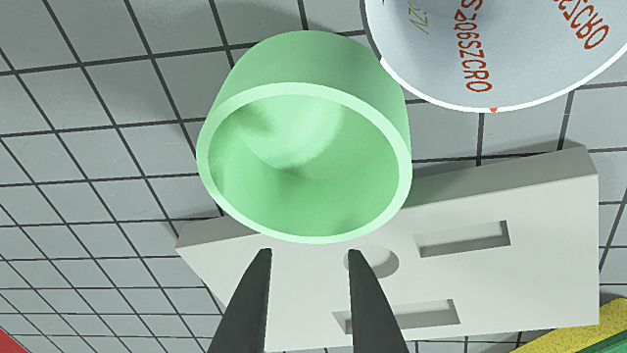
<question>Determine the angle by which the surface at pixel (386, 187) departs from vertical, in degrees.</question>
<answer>1 degree</answer>
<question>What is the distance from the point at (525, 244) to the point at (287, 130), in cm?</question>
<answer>11 cm</answer>
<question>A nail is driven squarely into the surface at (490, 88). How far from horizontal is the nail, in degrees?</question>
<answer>1 degree</answer>
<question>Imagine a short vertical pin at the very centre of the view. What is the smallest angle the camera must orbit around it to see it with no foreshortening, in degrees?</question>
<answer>46 degrees</answer>
